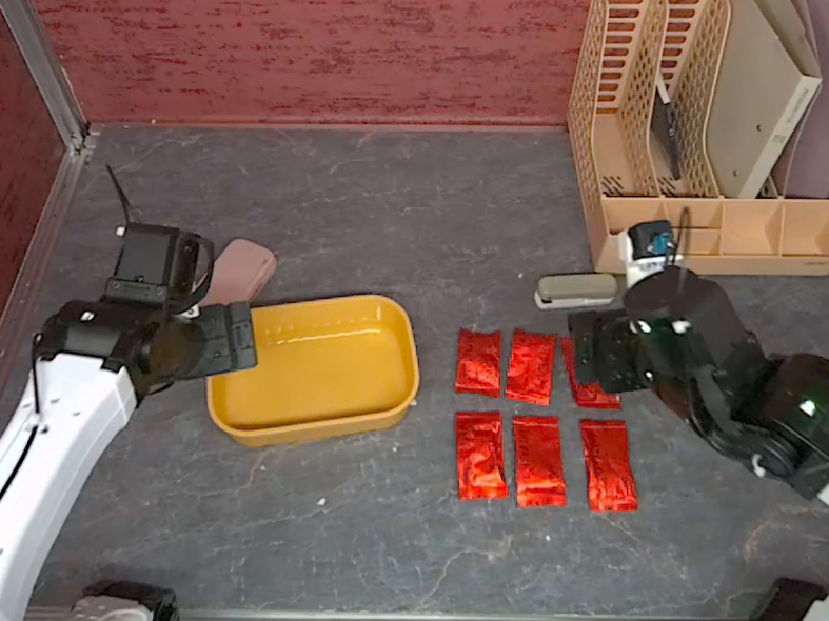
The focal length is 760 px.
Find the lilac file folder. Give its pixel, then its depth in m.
(822, 155), 1.028 m
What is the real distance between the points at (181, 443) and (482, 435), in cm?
35.8
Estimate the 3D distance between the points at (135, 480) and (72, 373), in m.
0.42
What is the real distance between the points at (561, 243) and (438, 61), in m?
0.34
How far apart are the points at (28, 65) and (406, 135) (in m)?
0.58
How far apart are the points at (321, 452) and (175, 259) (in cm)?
36.5
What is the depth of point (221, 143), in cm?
122.3
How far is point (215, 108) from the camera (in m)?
1.24
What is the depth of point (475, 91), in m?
1.22
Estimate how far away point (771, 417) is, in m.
0.50
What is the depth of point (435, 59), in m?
1.17
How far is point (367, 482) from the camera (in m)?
0.88
